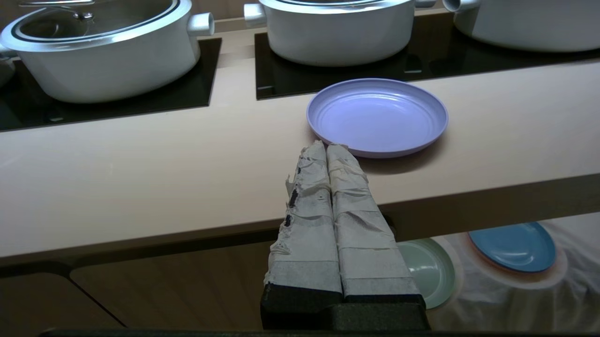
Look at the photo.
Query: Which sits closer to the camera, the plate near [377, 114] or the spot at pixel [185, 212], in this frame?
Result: The spot at pixel [185, 212].
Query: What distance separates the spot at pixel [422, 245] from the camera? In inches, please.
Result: 29.1 in.
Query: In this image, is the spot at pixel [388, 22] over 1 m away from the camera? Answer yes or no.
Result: No.
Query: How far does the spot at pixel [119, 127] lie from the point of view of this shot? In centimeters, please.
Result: 51.2 cm.
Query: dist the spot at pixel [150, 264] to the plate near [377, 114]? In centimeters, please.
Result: 37.5 cm.
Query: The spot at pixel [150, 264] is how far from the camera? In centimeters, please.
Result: 36.6 cm.
